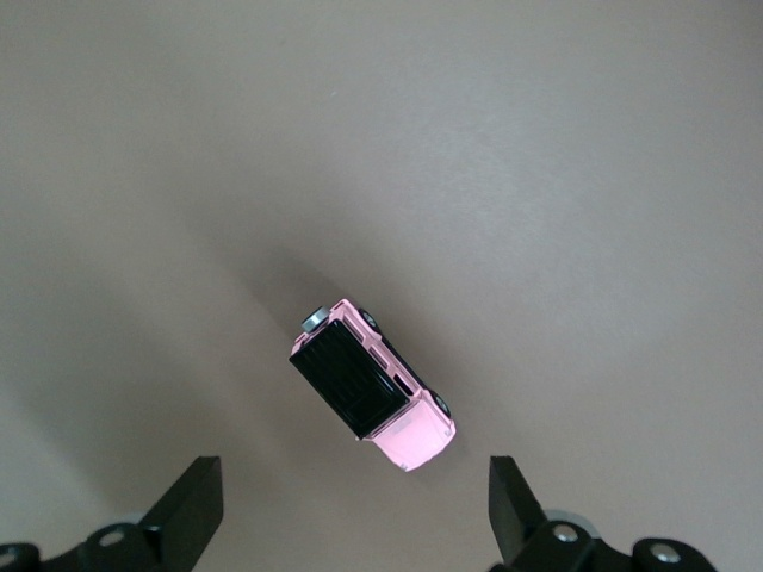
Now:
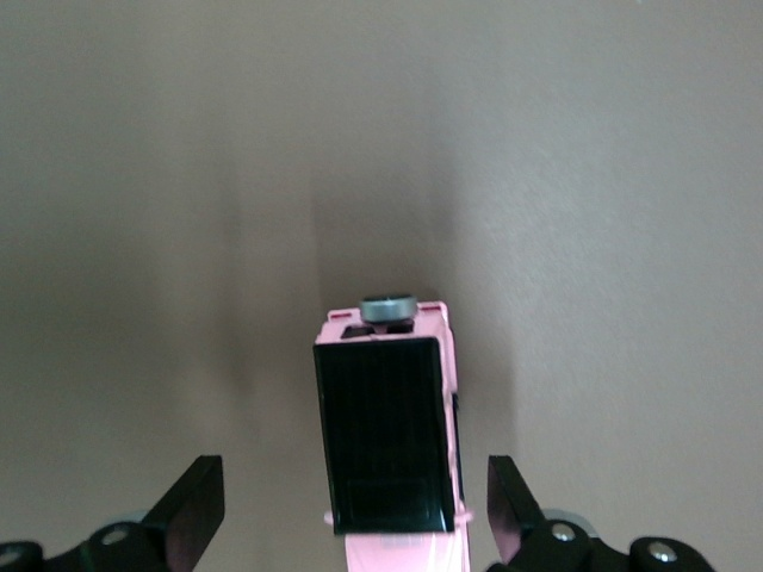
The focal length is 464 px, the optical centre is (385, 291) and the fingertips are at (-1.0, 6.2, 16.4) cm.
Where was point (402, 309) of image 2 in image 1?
[321, 315]
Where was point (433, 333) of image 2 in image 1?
[340, 316]
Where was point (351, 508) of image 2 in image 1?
[356, 421]
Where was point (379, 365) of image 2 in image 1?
[320, 347]
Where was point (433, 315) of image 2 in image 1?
[340, 308]
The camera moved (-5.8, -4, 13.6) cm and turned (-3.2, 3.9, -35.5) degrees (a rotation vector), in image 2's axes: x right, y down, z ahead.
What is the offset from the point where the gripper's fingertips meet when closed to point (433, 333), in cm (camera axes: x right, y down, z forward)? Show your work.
In image 1: (340, 316)
Lens distortion: small
Without the rotation = (340, 316) rotated by (3.2, -3.9, 35.5) degrees = (311, 251)
Shift in x = 311 − 433 = -122 px
Pixels from centre = 311 − 385 = -74 px
Depth = (focal length × move right − pixels from centre × move ahead) / shift = (464 × (-5.8) − (-74) × 13.6) / (-122) = (-2691.2 − (-1006.4)) / (-122) = -1684.8 / (-122) = 13.8 cm
Right of the camera = (x − centre x) × depth / focal length = (433 − 385) × 13.8 / 464 = 1.4 cm
Down from the camera = (y − centre y) × depth / focal length = (333 − 291) × 13.8 / 464 = 1.2 cm
From the fingertips = (right, down, depth) − fingertips = (1.4, 1.2, 13.8) − (-1.0, 6.2, 16.4) = (2.4, -5.0, -2.6) cm
Between the fingers? no
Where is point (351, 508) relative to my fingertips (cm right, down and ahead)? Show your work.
In image 1: (356, 421)
Lens distortion: small
Without the rotation = (356, 421) rotated by (3.2, -3.9, 35.5) degrees = (264, 346)
Shift in y = 346 − 508 = -162 px
Pixels from centre = 346 − 291 = 55 px
Depth = (focal length × move down − pixels from centre × move ahead) / shift = (464 × (-4) − 55 × 13.6) / (-162) = (-1856 − 748) / (-162) = -2604 / (-162) = 16.1 cm
Right of the camera = (x − centre x) × depth / focal length = (351 − 385) × 16.1 / 464 = -1.2 cm
Down from the camera = (y − centre y) × depth / focal length = (508 − 291) × 16.1 / 464 = 7.5 cm
From the fingertips = (right, down, depth) − fingertips = (-1.2, 7.5, 16.1) − (-1.0, 6.2, 16.4) = (-0.2, 1.3, -0.3) cm
Between the fingers? maybe
